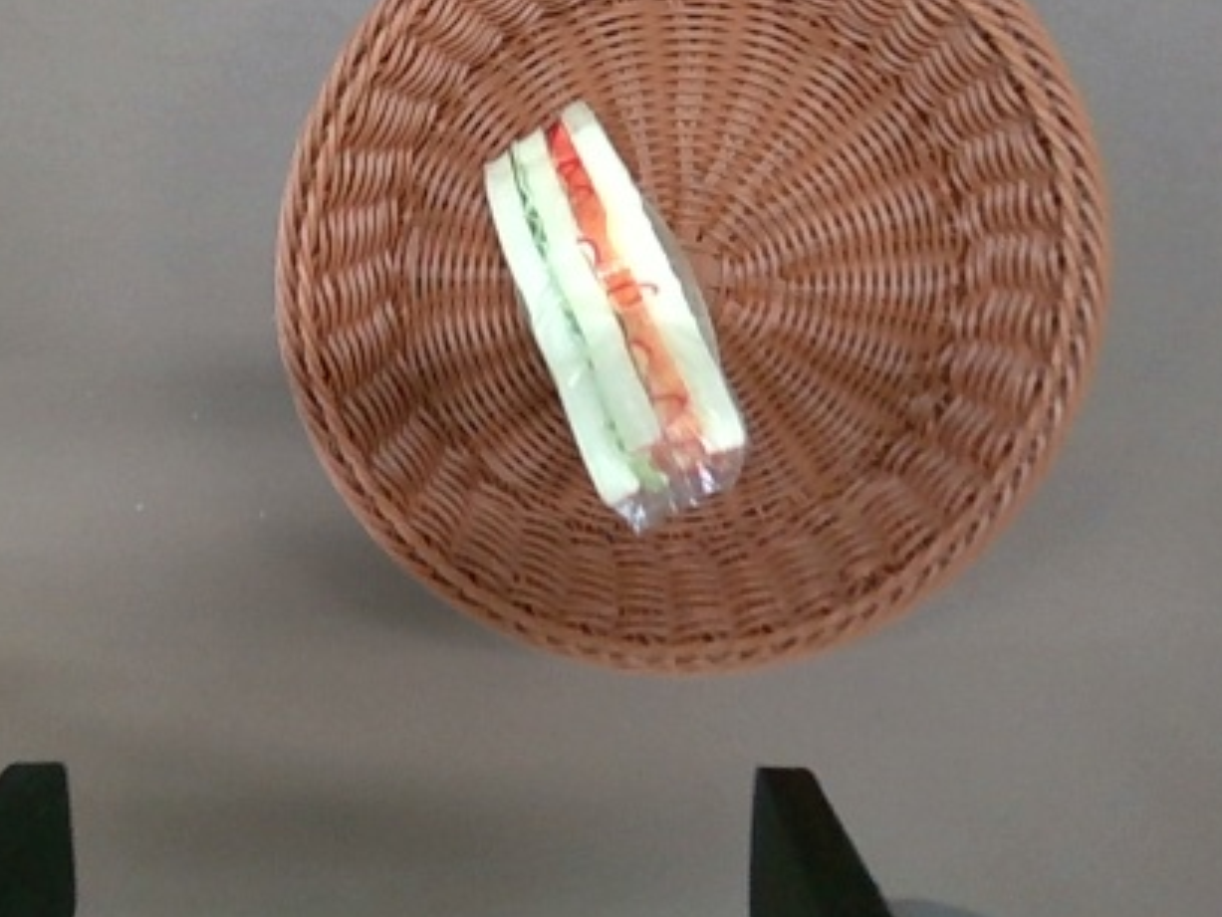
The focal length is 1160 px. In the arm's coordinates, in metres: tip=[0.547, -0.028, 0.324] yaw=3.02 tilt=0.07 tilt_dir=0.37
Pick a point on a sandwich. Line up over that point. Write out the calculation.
Sandwich: pixel (616, 315)
Going straight down, the gripper lands at: (521, 389)
Gap right in the image ≈ 0.035 m
Gap up in the image ≈ 0.040 m
Image right, in the arm's axes = (cos(yaw), sin(yaw)) = (cos(3.02), sin(3.02)) = (-0.993, 0.121)
Image up, in the arm's axes = (-sin(yaw), cos(yaw)) = (-0.121, -0.993)
Move = gap right × image right + gap up × image up = 0.035 × (-0.993, 0.121) + 0.040 × (-0.121, -0.993) = (-0.040, -0.035) m
Target = tip + move = (0.547, -0.028) + (-0.040, -0.035) = (0.507, -0.063) m
Length of the move = √((-0.040)² + (-0.035)²) = 0.053 m
Lined up already (within 0.02 m)? 0.053 ≥ 0.02, so no
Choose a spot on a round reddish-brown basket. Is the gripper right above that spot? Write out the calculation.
Round reddish-brown basket: pixel (888, 129)
Going straight down, the gripper lands at: (521, 389)
Gap right in the image ≈ 0.139 m
Gap up in the image ≈ 0.100 m
Image right, in the arm's axes = (cos(yaw), sin(yaw)) = (cos(3.02), sin(3.02)) = (-0.993, 0.121)
Image up, in the arm's axes = (-sin(yaw), cos(yaw)) = (-0.121, -0.993)
Move = gap right × image right + gap up × image up = 0.139 × (-0.993, 0.121) + 0.100 × (-0.121, -0.993) = (-0.150, -0.082) m
Target = tip + move = (0.547, -0.028) + (-0.150, -0.082) = (0.397, -0.110) m
Length of the move = √((-0.150)² + (-0.082)²) = 0.171 m
Lined up (within 0.02 m)? 0.171 ≥ 0.02, so no
